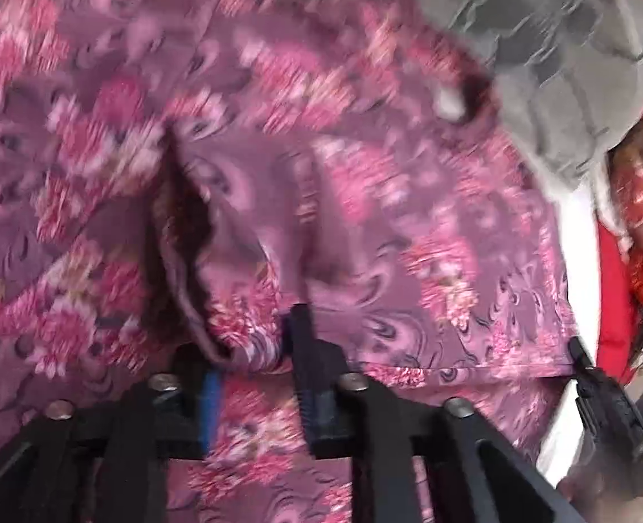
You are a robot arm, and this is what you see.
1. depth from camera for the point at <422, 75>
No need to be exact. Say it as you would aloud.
Twenty-one centimetres.
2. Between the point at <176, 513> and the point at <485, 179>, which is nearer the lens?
The point at <176, 513>.
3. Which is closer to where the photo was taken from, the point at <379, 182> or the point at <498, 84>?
The point at <379, 182>.
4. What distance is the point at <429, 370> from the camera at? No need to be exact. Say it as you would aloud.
Sixteen centimetres.
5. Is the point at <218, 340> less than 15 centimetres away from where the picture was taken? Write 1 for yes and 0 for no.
1
